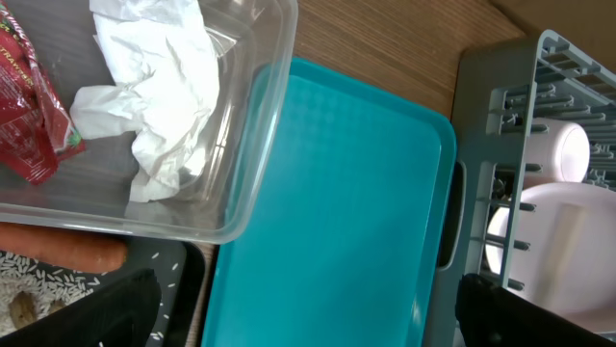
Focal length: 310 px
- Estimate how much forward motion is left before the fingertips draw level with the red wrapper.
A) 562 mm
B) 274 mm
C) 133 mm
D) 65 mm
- C)
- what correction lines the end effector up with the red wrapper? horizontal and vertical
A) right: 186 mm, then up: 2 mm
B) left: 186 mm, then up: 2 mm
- B)
